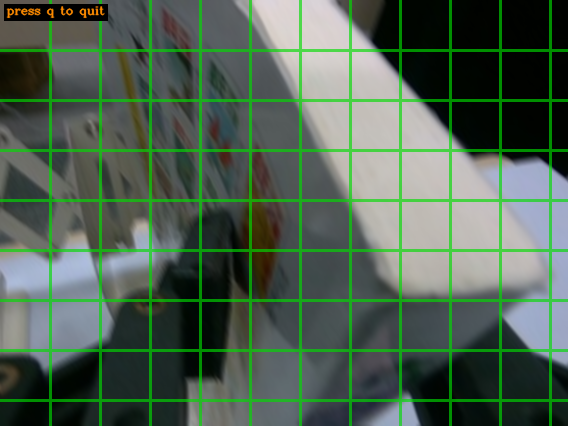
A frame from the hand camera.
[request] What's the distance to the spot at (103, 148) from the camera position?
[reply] about 0.2 metres
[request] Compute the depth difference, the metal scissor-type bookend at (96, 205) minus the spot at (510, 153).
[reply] about -1.0 metres
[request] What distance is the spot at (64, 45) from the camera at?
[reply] about 1.2 metres
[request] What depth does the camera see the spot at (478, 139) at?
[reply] about 1.4 metres
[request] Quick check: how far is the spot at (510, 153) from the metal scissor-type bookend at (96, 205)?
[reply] about 1.3 metres
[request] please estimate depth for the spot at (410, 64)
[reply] about 1.4 metres
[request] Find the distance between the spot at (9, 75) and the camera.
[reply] about 1.4 metres
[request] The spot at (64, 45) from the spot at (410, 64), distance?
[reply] about 1.2 metres
